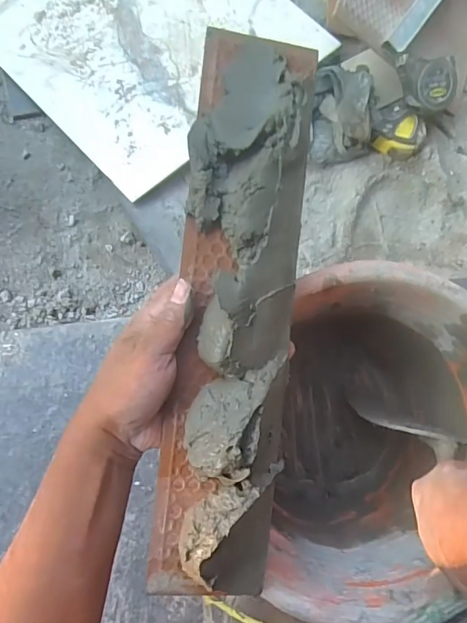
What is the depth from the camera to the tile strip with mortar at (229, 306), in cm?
31.0
